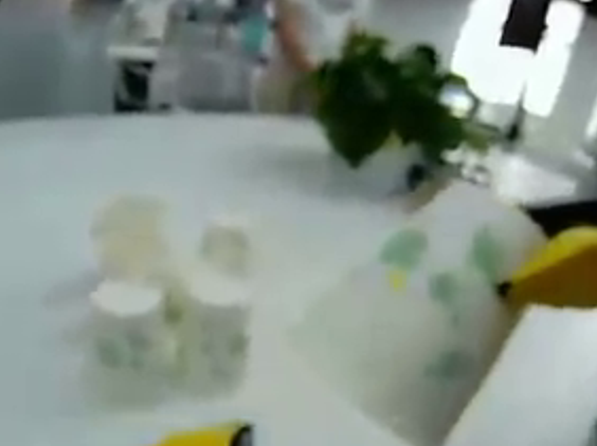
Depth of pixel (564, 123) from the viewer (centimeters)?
approximately 444.0 cm
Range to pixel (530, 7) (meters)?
approximately 1.898 m
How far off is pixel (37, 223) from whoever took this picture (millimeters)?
approximately 532 mm
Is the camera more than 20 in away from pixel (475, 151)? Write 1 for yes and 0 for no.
1
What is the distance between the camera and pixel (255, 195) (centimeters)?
approximately 77.1 cm
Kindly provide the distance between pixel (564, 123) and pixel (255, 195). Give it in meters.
approximately 4.910 m
